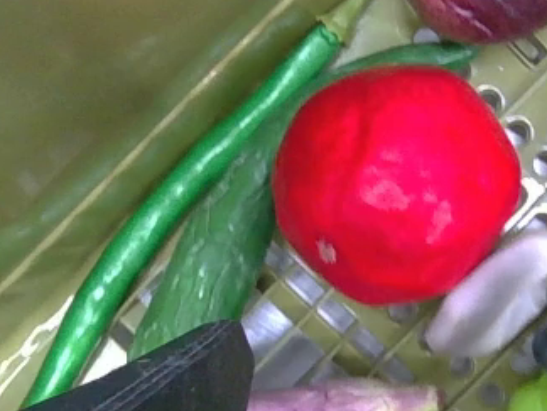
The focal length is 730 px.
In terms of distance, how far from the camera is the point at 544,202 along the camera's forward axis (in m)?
0.271

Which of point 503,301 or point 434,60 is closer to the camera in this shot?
point 503,301

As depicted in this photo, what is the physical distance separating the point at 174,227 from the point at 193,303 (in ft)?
0.134

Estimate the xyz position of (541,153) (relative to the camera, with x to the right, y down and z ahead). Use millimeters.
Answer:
(103, -21, 272)

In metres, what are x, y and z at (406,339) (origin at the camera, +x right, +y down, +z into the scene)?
(0.051, 0.051, 0.278)

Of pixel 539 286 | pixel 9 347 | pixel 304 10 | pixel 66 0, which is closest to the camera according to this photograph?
pixel 66 0

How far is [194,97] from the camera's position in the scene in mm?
261

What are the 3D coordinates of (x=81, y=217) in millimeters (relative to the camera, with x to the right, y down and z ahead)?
(-62, 5, 272)

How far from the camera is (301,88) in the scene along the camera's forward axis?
26.6 centimetres

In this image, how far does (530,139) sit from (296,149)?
105mm

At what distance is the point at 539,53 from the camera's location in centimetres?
27.1

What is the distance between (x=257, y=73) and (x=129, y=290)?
3.58 inches

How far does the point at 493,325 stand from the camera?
236mm

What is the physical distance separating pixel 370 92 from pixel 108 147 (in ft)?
0.286

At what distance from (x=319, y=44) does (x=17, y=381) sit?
163 millimetres

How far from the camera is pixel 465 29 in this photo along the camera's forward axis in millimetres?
244

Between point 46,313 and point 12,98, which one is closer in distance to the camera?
point 12,98

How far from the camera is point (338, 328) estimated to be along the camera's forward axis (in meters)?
0.281

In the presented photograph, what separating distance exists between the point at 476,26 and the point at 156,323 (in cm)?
14.3

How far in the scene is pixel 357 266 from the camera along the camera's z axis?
0.710 ft

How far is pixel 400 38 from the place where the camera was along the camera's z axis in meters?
0.277

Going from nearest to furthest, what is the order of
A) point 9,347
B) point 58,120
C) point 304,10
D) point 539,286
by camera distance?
point 58,120 < point 539,286 < point 304,10 < point 9,347

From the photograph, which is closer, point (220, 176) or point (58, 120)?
point (58, 120)
